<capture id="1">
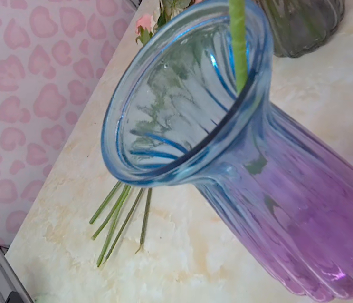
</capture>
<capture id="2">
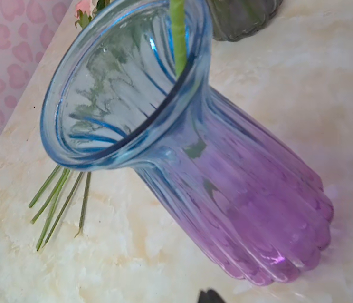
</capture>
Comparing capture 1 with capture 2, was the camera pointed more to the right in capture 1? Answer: no
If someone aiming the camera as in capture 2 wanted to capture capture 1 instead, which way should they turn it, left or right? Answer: left
